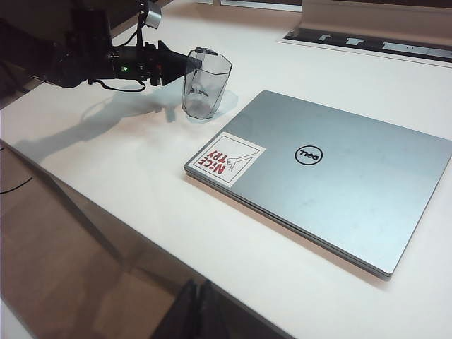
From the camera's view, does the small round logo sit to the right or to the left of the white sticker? right
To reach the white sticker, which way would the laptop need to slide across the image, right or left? left
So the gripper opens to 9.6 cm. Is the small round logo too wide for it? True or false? False.
